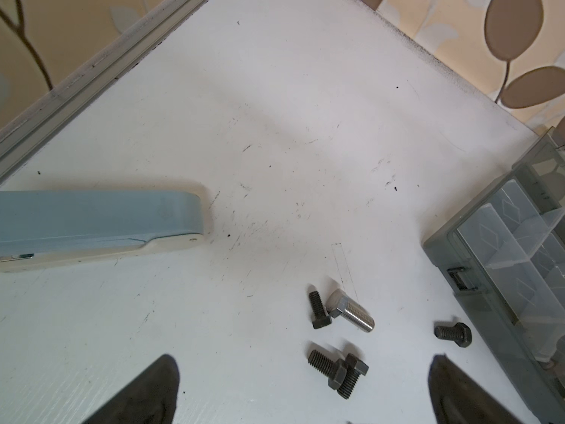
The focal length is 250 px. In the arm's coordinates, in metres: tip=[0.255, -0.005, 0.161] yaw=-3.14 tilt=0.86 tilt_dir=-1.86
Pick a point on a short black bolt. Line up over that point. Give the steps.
Short black bolt: at (457, 334)
Going straight down, the gripper lands at: (249, 344)
Offset right in the image ≈ 0.222 m
Offset up in the image ≈ 0.005 m
Image right, in the arm's axes = (cos(yaw), sin(yaw)) = (cos(-3.14), sin(-3.14)) = (-1.000, -0.002)
Image up, in the arm's axes = (-sin(yaw), cos(yaw)) = (0.002, -1.000)
Move = offset right * image right + offset up * image up = 0.222 * (-1.000, -0.002) + 0.005 * (0.002, -1.000) = (-0.222, -0.005) m
Target = tip + move = (0.255, -0.005) + (-0.222, -0.005) = (0.033, -0.010) m
Length of the move = sqrt((-0.222)^2 + (-0.005)^2) = 0.222 m
Lined up before the move (within 0.02 m)? 0.222 >= 0.02, so no
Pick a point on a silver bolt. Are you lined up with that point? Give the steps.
Silver bolt: at (341, 306)
Going straight down, the gripper lands at: (249, 344)
Offset right in the image ≈ 0.082 m
Offset up in the image ≈ 0.031 m
Image right, in the arm's axes = (cos(yaw), sin(yaw)) = (cos(-3.14), sin(-3.14)) = (-1.000, -0.002)
Image up, in the arm's axes = (-sin(yaw), cos(yaw)) = (0.002, -1.000)
Move = offset right * image right + offset up * image up = 0.082 * (-1.000, -0.002) + 0.031 * (0.002, -1.000) = (-0.082, -0.031) m
Target = tip + move = (0.255, -0.005) + (-0.082, -0.031) = (0.173, -0.036) m
Length of the move = sqrt((-0.082)^2 + (-0.031)^2) = 0.088 m
Lined up (within 0.02 m)? 0.088 >= 0.02, so no
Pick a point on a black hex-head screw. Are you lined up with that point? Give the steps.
Black hex-head screw: at (356, 367)
Going straight down, the gripper lands at: (249, 344)
Offset right in the image ≈ 0.096 m
Offset up in the image ≈ -0.019 m
Image right, in the arm's axes = (cos(yaw), sin(yaw)) = (cos(-3.14), sin(-3.14)) = (-1.000, -0.002)
Image up, in the arm's axes = (-sin(yaw), cos(yaw)) = (0.002, -1.000)
Move = offset right * image right + offset up * image up = 0.096 * (-1.000, -0.002) + (-0.019) * (0.002, -1.000) = (-0.096, 0.019) m
Target = tip + move = (0.255, -0.005) + (-0.096, 0.019) = (0.159, 0.014) m
Length of the move = sqrt((-0.096)^2 + 0.019^2) = 0.098 m
Lined up (within 0.02 m)? 0.098 >= 0.02, so no
